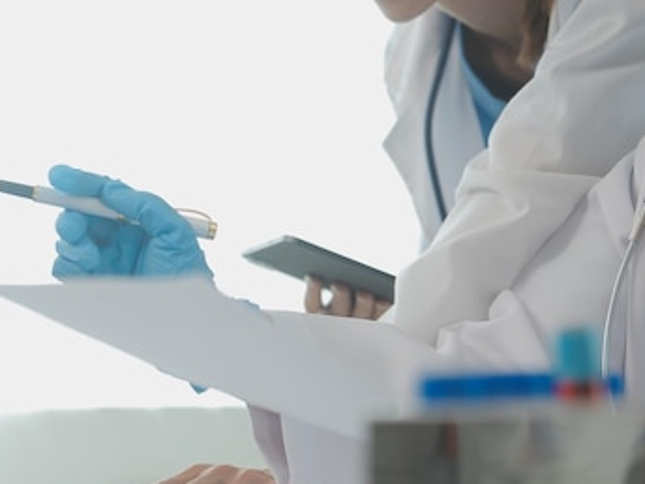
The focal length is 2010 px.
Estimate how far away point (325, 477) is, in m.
1.038
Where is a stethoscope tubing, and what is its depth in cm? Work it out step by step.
Position in the image: (430, 117)
Endpoints: (441, 220), (449, 17)
Size in the image = √((449 - 441)² + (220 - 17)²) = 203 px
True size ≈ 17.2 cm
Depth = focal length · true size / size in the image = 2010 · 17.2 / 203 = 170.3 cm
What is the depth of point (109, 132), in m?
2.152
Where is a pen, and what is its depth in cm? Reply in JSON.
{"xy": [89, 203], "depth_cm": 127.8}
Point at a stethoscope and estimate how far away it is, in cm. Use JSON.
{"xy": [636, 231], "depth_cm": 118.3}
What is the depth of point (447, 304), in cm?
128.8
